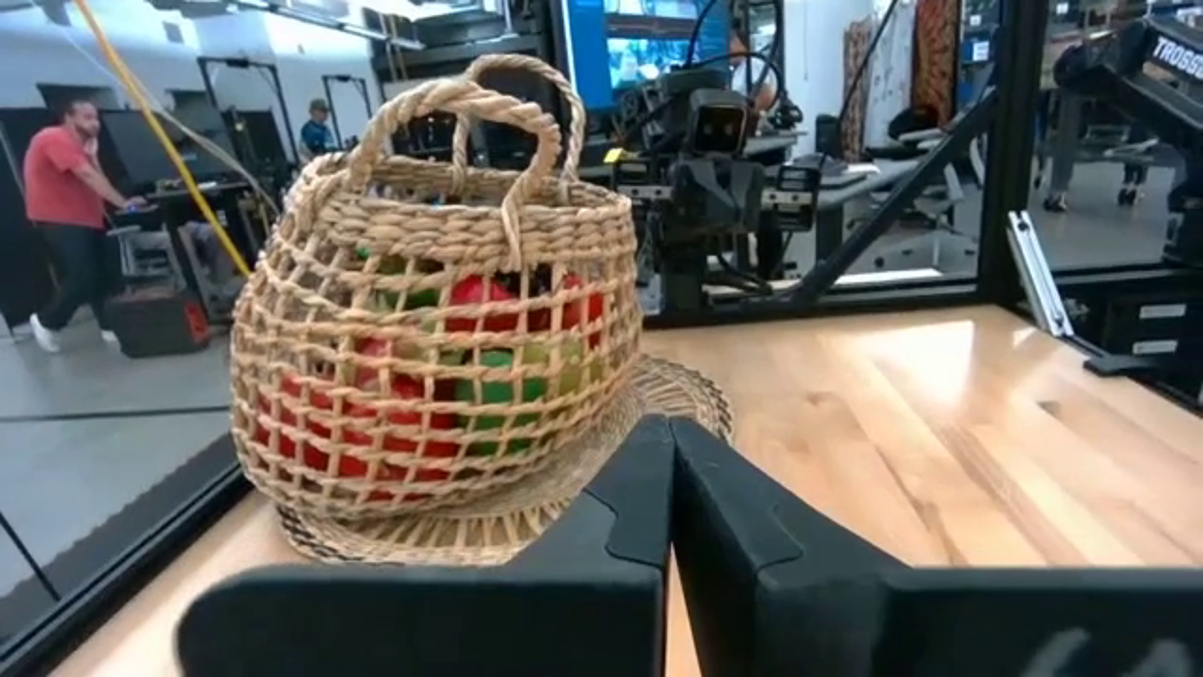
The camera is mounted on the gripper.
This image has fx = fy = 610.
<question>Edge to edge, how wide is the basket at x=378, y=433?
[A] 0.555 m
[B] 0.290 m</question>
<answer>[B]</answer>
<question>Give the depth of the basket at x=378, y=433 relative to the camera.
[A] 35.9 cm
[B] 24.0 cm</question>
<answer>[A]</answer>
